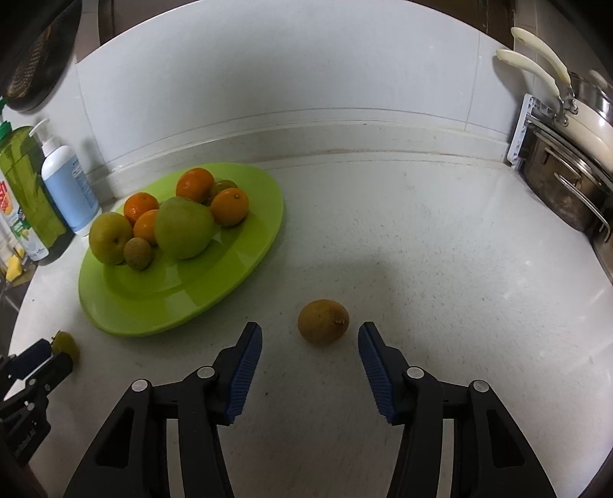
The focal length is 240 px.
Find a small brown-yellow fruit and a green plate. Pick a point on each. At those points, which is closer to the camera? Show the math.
Small brown-yellow fruit: pixel (324, 318), depth: about 12.2 cm
Green plate: pixel (124, 301), depth: about 14.3 cm
Comparison: 12.2 < 14.3
Answer: small brown-yellow fruit
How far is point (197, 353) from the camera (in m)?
0.131
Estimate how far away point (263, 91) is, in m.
0.233
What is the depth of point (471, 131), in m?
0.290
